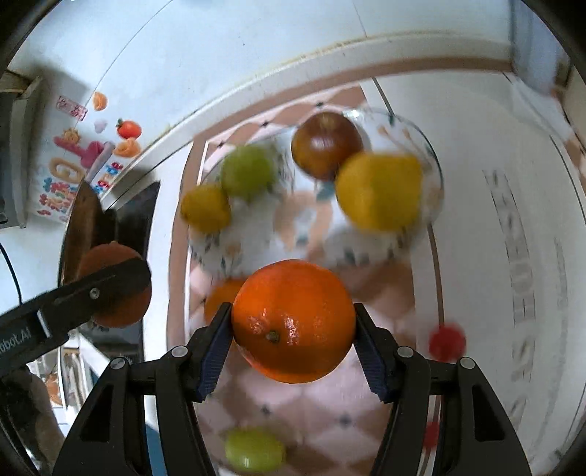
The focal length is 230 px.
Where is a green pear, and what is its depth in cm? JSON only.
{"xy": [247, 172], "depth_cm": 20.9}
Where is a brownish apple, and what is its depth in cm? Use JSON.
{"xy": [326, 143], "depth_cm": 16.1}
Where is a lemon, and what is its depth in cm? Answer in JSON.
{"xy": [379, 190], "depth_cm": 13.3}
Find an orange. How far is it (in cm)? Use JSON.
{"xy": [294, 320], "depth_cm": 8.3}
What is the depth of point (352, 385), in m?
0.16
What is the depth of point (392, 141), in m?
0.18
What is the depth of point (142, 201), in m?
0.40
